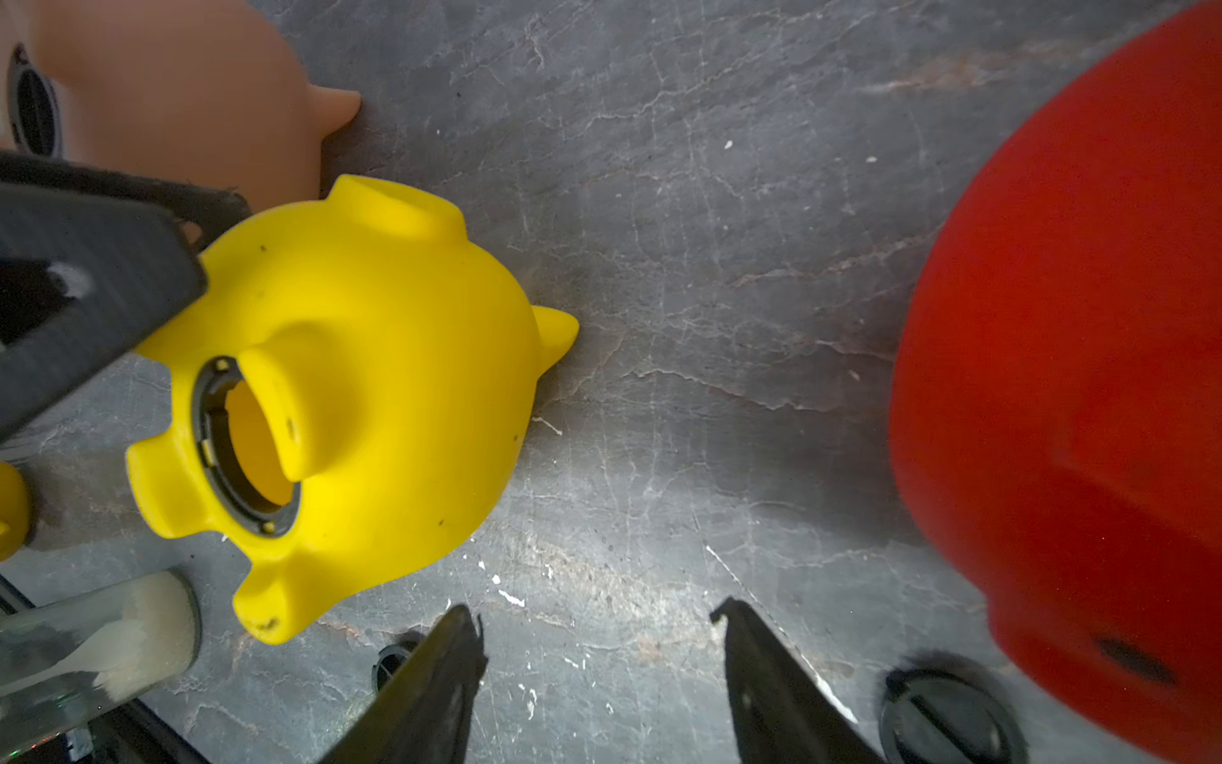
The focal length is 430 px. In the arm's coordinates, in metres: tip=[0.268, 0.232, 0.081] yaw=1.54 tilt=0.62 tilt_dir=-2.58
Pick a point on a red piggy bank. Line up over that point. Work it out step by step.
Red piggy bank: at (1071, 396)
Spot straight below the gripper: (671, 531)
Offset right in the picture ≈ 0.073 m
Offset up in the picture ≈ 0.048 m
Picture right, in the arm's axes = (cos(yaw), sin(yaw)) = (cos(1.54), sin(1.54)) = (0.031, 1.000)
Picture up, in the arm's axes = (-sin(yaw), cos(yaw)) = (-1.000, 0.031)
Move = offset right * picture right + offset up * picture up = 0.073 * (0.031, 1.000) + 0.048 * (-1.000, 0.031) = (-0.046, 0.074) m
Goal = tip + move = (0.268, 0.232) + (-0.046, 0.074) = (0.222, 0.306) m
Distance to move = sqrt((-0.046)^2 + 0.074^2) = 0.087 m
Lined up before the move (within 0.02 m)? 0.087 >= 0.02, so no
